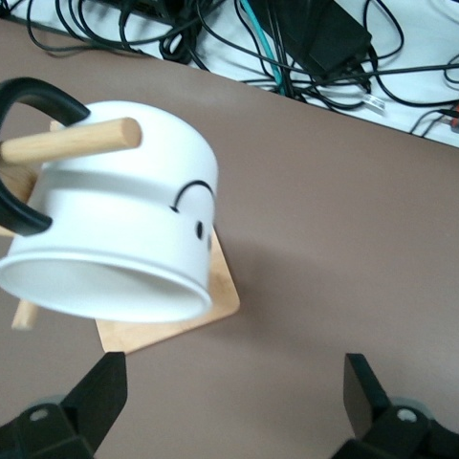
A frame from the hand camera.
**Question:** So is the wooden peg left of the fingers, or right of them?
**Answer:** Left

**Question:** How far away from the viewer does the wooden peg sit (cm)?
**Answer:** 11.9 cm

